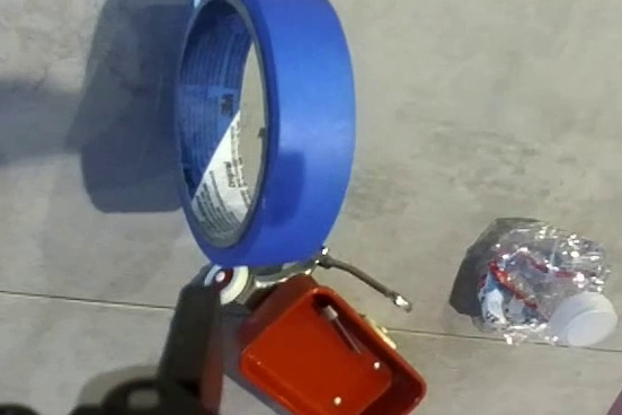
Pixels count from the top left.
If the camera were pointing due north, would the white cap at pixel (586, 318) be east or west of the blue tape?
[A] east [B] west
Answer: [A] east
If the blue tape stays put and the white cap at pixel (586, 318) is nudged so they separate, which way is the white cap at pixel (586, 318) nudged, right or left, as the camera sees it?
[A] right [B] left
Answer: [A] right
If the camera faces along -z, as in OpenGL, which would have the larger z coordinate, the white cap at pixel (586, 318) or the blue tape?
[A] the blue tape [B] the white cap
Answer: [A] the blue tape
First claim: the blue tape is not nearer the camera than the white cap at pixel (586, 318). Second claim: the white cap at pixel (586, 318) is not nearer the camera than the blue tape. Which is mistaken, the first claim or the second claim?
[A] the second claim [B] the first claim
Answer: [B] the first claim
